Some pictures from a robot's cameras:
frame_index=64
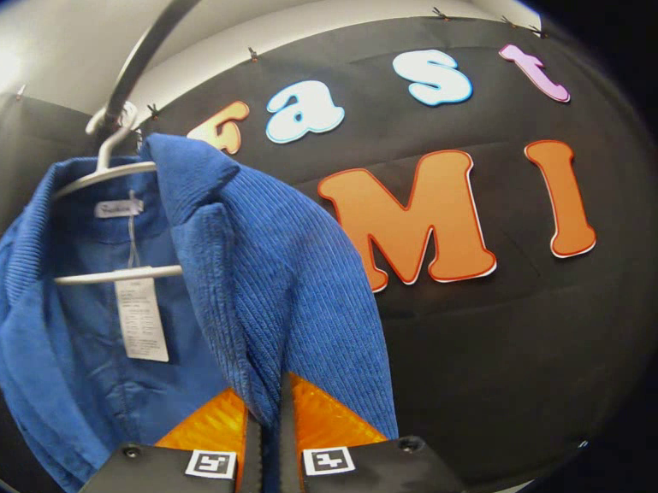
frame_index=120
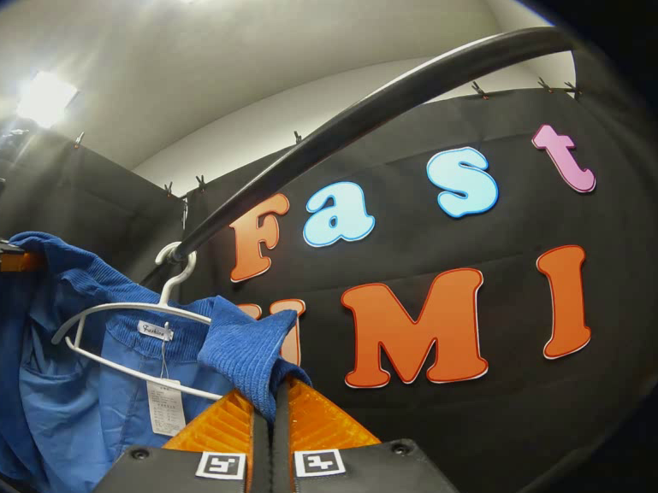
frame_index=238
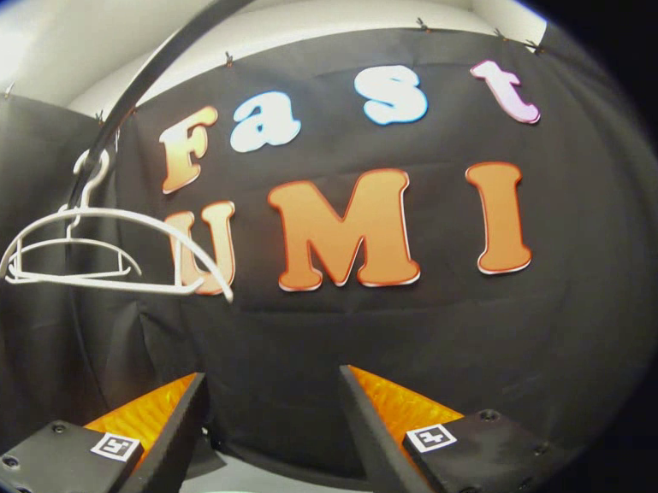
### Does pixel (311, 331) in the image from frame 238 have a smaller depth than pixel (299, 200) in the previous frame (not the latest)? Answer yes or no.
Yes

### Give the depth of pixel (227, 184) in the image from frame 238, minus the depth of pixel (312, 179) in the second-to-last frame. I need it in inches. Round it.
-6

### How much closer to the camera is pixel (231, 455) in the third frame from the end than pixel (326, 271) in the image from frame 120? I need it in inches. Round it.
28

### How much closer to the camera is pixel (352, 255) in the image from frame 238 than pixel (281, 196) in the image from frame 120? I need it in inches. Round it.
12

